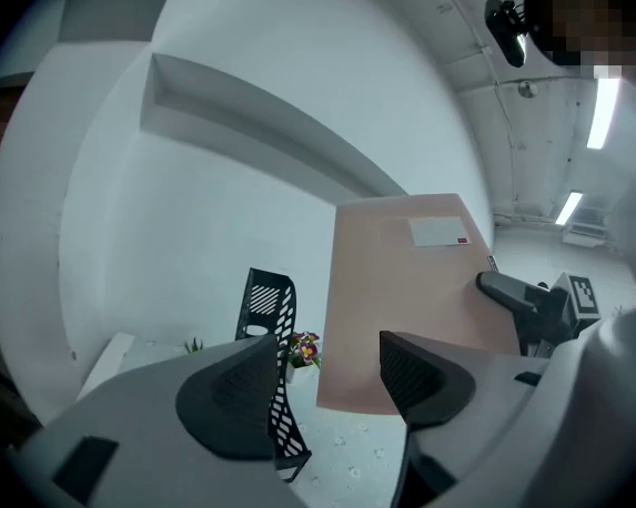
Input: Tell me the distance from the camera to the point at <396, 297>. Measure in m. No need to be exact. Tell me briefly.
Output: Somewhere near 0.19 m.
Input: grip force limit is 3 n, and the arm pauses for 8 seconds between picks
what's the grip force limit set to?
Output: 3 n
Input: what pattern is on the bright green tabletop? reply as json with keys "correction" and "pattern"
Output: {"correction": "the tabletop is pale pink, not bright green", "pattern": "none, it looks plain"}
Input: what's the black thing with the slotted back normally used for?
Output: sitting on
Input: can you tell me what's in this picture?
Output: a wide-angle view past two gripper fingers of a white room with a pinkish table, a black perforated chair, some flowers and another robot arm or gripper near the table.
